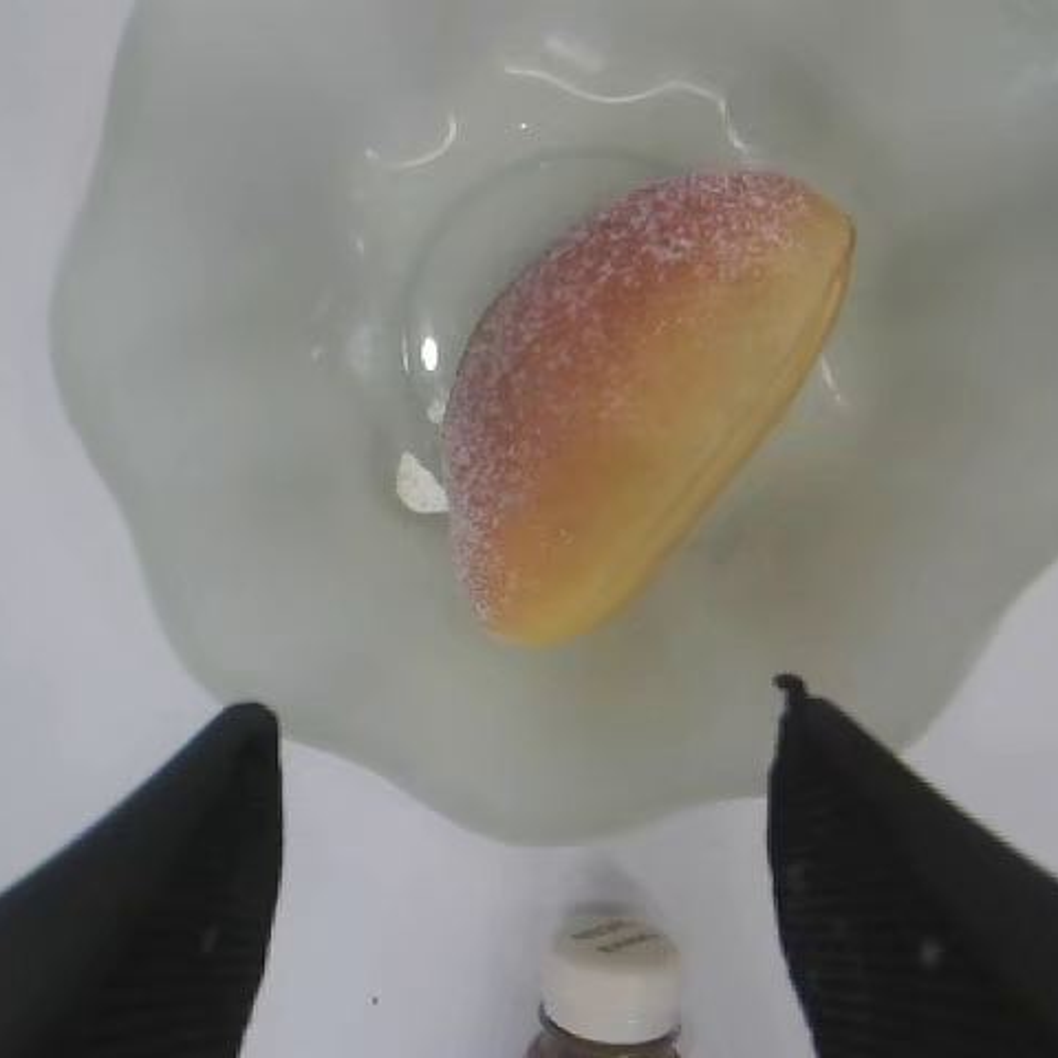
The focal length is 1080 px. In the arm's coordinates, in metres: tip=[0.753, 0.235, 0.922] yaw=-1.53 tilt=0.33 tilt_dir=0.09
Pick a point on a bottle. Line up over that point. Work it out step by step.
Bottle: at (616, 968)
Spot straight below the gripper: (530, 619)
Error right in the picture ≈ 0.019 m
Error up in the picture ≈ -0.079 m
Picture right, in the arm's axes = (cos(yaw), sin(yaw)) = (cos(-1.53), sin(-1.53)) = (0.041, -0.999)
Picture up, in the arm's axes = (-sin(yaw), cos(yaw)) = (0.999, 0.041)
Move = error right · picture right + error up · picture up = 0.019 · (0.041, -0.999) + (-0.079) · (0.999, 0.041) = (-0.078, -0.022) m
Goal = tip + move = (0.753, 0.235) + (-0.078, -0.022) = (0.675, 0.213) m
Distance to move = √((-0.078)² + (-0.022)²) = 0.081 m
Lined up already (within 0.02 m)? 0.081 ≥ 0.02, so no
